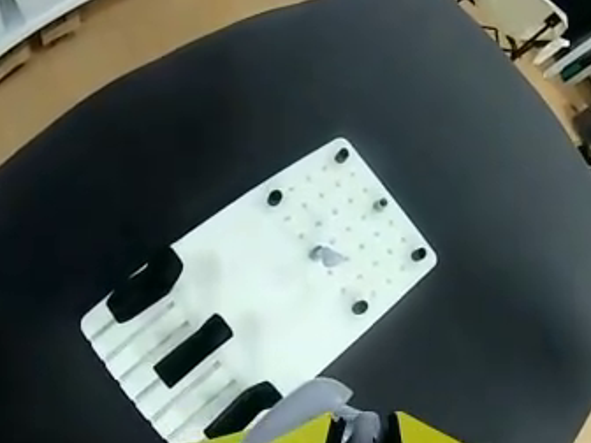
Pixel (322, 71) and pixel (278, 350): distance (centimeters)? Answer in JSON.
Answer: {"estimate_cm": 29.8}
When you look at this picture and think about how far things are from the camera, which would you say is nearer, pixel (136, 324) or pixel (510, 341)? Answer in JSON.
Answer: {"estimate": "pixel (136, 324)"}
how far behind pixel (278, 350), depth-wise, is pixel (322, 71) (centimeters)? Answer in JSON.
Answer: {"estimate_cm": 10.9}
